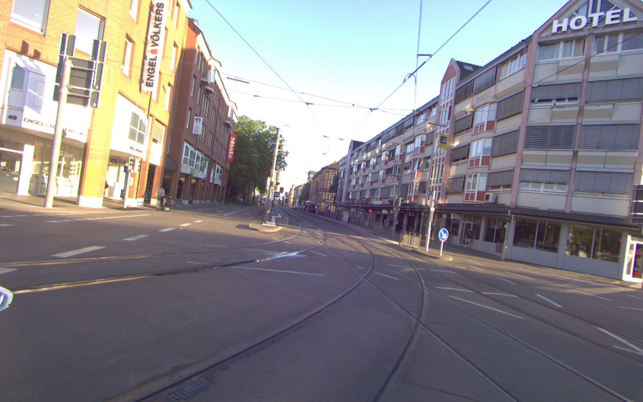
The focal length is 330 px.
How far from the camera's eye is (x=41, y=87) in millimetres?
15452

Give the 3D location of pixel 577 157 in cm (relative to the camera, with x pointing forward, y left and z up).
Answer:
(2264, -1742, 344)

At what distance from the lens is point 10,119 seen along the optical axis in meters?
14.8

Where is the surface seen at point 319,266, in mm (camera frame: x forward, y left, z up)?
(8781, 84, -1449)

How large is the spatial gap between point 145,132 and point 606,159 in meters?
30.6

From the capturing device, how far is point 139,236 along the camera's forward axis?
9.97 m

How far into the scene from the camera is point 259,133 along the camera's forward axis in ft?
247

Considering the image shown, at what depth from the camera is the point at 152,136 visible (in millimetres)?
25024

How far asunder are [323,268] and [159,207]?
19707 mm

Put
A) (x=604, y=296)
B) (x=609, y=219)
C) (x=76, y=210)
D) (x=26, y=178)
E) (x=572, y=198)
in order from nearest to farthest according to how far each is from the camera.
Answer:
(x=604, y=296) < (x=76, y=210) < (x=26, y=178) < (x=609, y=219) < (x=572, y=198)

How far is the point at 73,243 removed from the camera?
7.53 m

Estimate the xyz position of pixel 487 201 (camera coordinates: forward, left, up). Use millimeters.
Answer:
(27292, -13582, 707)

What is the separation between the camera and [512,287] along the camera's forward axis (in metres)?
10.3

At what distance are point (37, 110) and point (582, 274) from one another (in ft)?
104

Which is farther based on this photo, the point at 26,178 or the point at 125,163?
the point at 125,163

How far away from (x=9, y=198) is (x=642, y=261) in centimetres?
3640

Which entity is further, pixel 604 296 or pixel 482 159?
pixel 482 159

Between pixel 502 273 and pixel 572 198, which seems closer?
pixel 502 273

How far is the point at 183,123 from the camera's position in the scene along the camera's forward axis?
32767 millimetres

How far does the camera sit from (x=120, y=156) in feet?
79.1

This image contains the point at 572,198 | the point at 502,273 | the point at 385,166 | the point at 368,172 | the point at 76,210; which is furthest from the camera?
the point at 368,172

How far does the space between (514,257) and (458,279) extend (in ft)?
58.3

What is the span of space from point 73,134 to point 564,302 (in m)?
21.5
